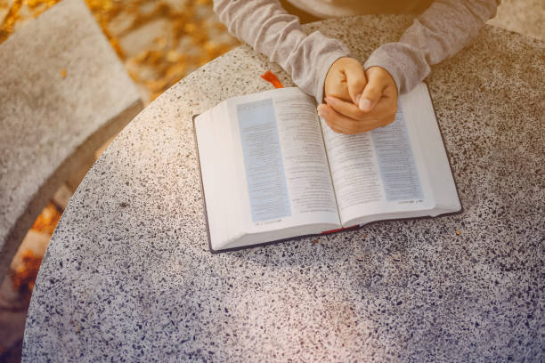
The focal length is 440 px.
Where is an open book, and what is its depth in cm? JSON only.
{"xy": [314, 169], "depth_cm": 55.3}
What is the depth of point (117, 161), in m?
0.62
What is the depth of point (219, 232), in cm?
55.6
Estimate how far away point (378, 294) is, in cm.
55.6
